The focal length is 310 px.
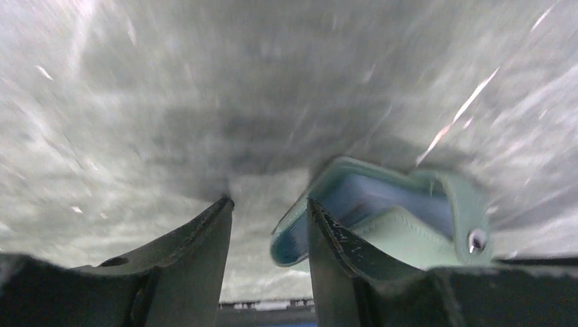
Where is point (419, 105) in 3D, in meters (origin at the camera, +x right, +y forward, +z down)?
(0.051, 0.125, -0.023)

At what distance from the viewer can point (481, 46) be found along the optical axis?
0.360ft

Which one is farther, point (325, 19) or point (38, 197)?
point (38, 197)

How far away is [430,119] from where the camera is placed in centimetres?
13.2

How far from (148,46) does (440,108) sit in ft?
0.359

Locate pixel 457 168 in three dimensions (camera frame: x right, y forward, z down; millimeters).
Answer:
(86, 161, 2)

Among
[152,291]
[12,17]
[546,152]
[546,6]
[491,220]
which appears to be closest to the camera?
[152,291]

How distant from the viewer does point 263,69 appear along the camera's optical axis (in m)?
0.101

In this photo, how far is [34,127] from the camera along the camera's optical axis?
0.331 feet

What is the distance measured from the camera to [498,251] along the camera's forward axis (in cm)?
26.3

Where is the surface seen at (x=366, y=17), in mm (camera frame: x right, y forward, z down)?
(23, 95, -44)

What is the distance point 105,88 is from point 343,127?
0.279 feet

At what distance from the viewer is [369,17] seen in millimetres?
95

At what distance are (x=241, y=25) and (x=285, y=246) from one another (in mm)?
112

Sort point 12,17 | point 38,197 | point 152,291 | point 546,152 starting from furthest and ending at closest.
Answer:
1. point 546,152
2. point 38,197
3. point 12,17
4. point 152,291

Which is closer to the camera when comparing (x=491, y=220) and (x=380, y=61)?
(x=380, y=61)

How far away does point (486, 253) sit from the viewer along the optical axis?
0.136m

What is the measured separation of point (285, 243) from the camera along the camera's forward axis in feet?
0.533

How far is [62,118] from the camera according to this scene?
0.101 m

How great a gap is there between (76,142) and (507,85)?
164 mm

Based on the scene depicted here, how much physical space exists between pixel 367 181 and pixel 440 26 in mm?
66

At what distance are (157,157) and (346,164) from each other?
0.078 meters

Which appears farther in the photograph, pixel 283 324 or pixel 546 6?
pixel 283 324
